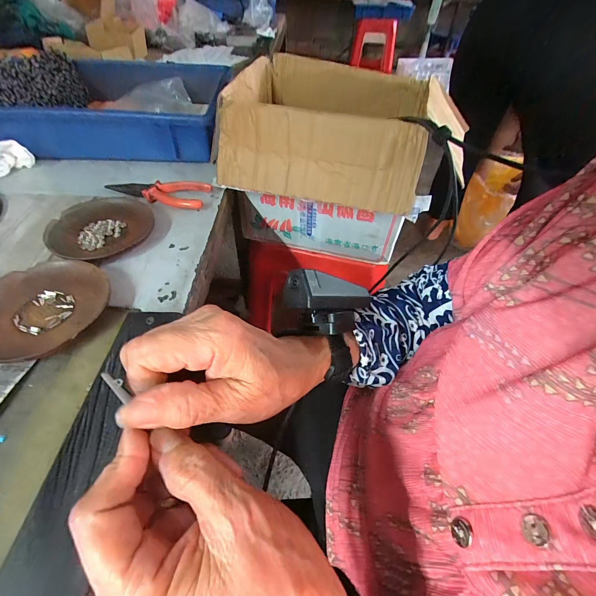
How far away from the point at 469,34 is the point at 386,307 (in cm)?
92.1

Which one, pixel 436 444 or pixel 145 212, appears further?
pixel 145 212

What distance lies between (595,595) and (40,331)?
38.5 centimetres

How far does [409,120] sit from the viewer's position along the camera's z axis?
1.175 feet

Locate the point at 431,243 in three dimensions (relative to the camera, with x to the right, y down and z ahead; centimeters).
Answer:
(60.2, -24.6, 136.7)

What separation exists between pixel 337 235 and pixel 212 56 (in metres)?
0.817

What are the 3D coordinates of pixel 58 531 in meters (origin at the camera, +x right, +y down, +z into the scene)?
(-0.143, 0.140, 0.181)

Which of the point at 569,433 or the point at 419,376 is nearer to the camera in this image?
the point at 569,433

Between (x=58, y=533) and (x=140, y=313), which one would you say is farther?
(x=140, y=313)

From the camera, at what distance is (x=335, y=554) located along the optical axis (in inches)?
10.08

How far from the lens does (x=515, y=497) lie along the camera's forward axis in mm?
157

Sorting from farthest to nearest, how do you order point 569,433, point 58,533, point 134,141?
1. point 134,141
2. point 58,533
3. point 569,433

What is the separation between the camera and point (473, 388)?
186 mm

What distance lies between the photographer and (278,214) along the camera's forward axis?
0.520m

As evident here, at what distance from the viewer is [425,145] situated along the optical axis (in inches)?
14.72

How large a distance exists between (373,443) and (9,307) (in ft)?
1.159

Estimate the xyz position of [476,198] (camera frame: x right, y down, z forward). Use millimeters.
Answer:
(747, -418, 1268)

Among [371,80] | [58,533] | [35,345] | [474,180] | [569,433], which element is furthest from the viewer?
[474,180]

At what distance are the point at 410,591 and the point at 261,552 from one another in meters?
0.134

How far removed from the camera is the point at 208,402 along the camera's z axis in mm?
150

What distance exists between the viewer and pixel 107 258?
0.329 metres

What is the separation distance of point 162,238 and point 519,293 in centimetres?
36.1

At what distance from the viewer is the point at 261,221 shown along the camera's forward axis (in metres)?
0.538
